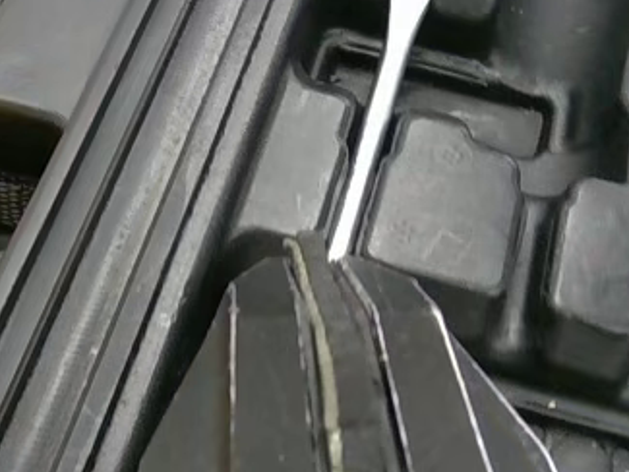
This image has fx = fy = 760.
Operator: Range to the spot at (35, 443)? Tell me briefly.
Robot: Depth: 3.2 in.
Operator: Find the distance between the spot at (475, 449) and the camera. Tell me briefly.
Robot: 2.4 in.
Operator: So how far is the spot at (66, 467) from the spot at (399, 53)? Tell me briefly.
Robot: About 3.1 in apart.
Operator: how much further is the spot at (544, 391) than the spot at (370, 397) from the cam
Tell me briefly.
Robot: 1.7 in behind.
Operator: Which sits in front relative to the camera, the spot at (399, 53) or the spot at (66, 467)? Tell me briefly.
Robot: Closer: the spot at (66, 467)
